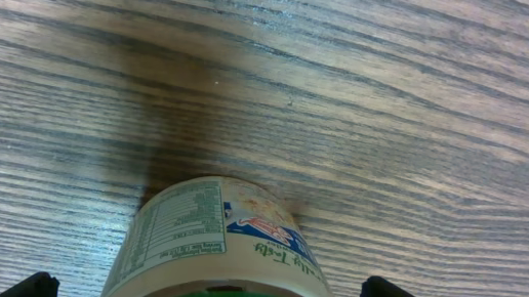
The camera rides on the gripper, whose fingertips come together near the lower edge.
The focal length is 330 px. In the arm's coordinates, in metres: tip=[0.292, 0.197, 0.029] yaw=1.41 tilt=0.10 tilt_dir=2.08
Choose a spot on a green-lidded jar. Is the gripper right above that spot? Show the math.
Green-lidded jar: at (216, 290)
Spot straight below the gripper: (210, 226)
Gap right in the picture ≈ -0.002 m
Gap up in the picture ≈ 0.022 m (measured in the arm's xy plane; from this camera angle, the point appears below the landing spot)
Picture right, in the arm's axes = (cos(yaw), sin(yaw)) = (cos(1.41), sin(1.41)) = (0.160, 0.987)
Picture up, in the arm's axes = (-sin(yaw), cos(yaw)) = (-0.987, 0.160)
Move = gap right × picture right + gap up × picture up = -0.002 × (0.160, 0.987) + 0.022 × (-0.987, 0.160) = (-0.022, 0.002) m
New position = tip + move = (0.292, 0.197) + (-0.022, 0.002) = (0.270, 0.199) m
Length of the move = √((-0.022)² + 0.002²) = 0.022 m
Lined up (within 0.02 m)? 0.022 ≥ 0.02, so no
